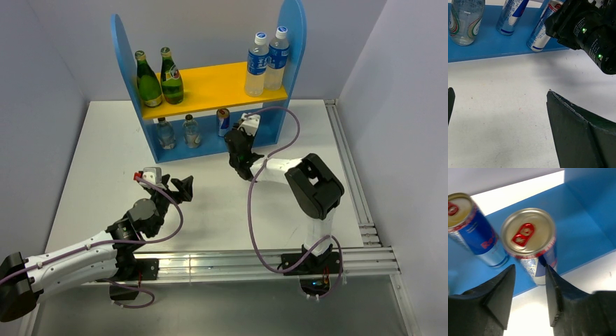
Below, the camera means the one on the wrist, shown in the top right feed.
The end can near (542, 30) on the left side of the tool?
=> No.
How much more forward travel do the fingers need to be level with the end can near (542, 30)?
=> Approx. 27.9 cm.
